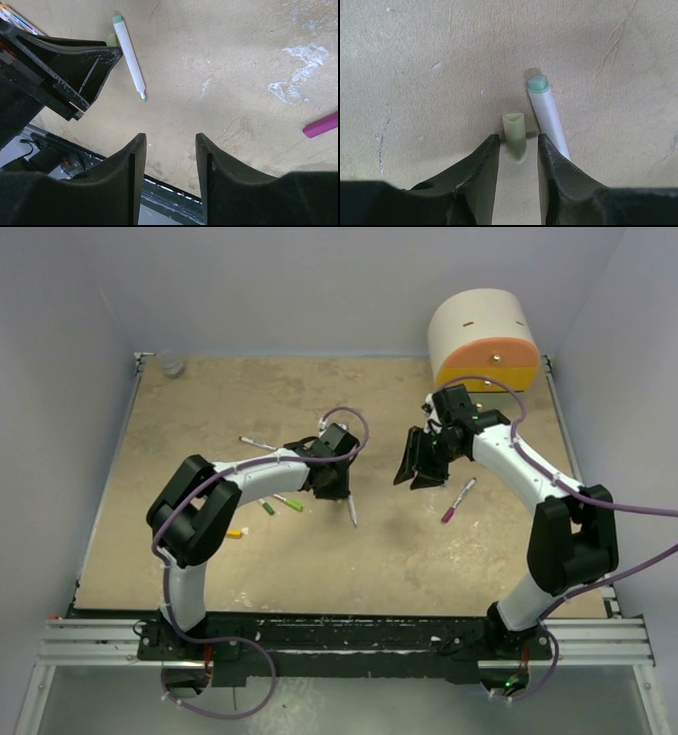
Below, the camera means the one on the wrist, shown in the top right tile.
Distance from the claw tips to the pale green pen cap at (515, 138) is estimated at 3 mm.
